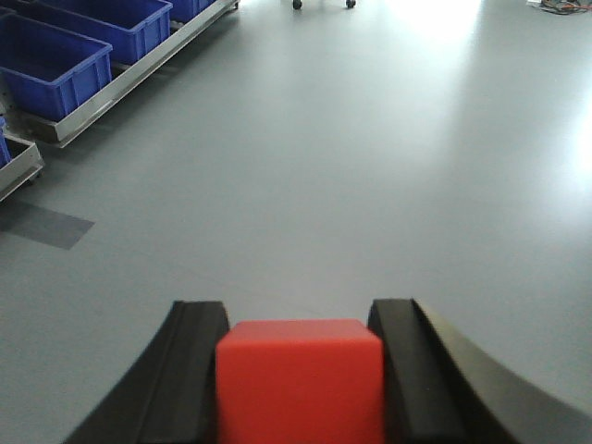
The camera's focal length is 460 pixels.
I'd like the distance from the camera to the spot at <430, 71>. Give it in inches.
91.6 in, roughly.
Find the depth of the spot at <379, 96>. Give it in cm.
The camera is 216.1 cm from the spot at <379, 96>.
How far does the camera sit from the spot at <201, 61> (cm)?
About 250.6 cm.
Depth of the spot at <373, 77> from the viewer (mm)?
I'd estimate 2304 mm.
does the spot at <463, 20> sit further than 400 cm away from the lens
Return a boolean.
false
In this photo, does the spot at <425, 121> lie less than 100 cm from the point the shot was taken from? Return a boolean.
false
